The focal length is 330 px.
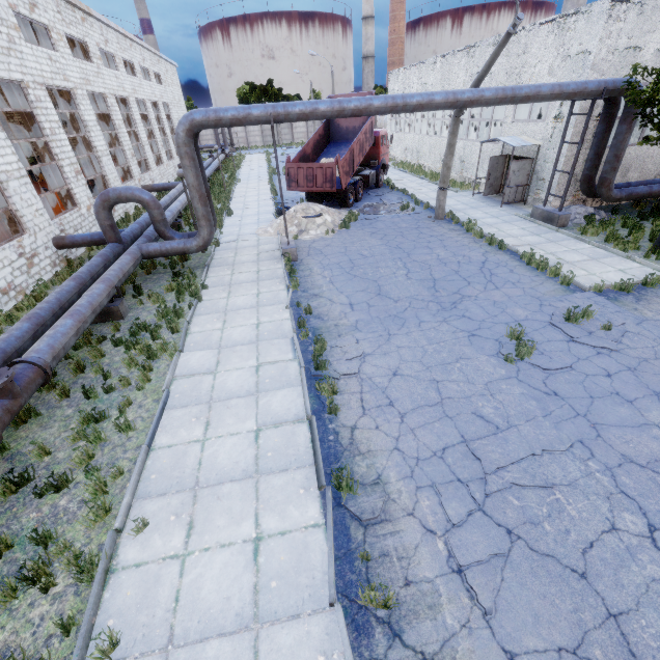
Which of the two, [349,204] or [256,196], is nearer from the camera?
[349,204]

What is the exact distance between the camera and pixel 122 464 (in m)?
5.98

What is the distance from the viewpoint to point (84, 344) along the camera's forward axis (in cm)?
913

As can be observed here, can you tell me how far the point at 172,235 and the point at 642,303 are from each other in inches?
626

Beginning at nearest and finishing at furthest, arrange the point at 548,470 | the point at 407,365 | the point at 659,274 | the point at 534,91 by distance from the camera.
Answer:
the point at 548,470, the point at 407,365, the point at 659,274, the point at 534,91

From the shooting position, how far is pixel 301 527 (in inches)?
192

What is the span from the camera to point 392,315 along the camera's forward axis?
31.5 ft

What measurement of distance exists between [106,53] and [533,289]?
32578 millimetres

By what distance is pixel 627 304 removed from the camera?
932 cm

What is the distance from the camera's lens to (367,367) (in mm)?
7767

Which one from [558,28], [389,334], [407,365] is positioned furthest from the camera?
[558,28]

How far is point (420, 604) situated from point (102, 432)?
20.9ft

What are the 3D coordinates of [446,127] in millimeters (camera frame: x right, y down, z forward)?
(13371, -23292, 38089)

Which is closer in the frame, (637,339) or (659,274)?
(637,339)

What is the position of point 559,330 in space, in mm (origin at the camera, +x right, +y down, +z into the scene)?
(5879, 9, 8503)

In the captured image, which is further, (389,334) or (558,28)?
(558,28)

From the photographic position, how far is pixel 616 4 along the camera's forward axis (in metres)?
12.8

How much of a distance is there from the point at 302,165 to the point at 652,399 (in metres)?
17.0

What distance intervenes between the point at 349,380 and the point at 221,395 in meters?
2.84

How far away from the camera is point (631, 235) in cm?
1300

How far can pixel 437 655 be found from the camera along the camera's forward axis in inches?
144

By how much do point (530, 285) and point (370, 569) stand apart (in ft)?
31.8

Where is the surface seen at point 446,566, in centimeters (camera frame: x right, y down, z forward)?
(153, 309, 435)
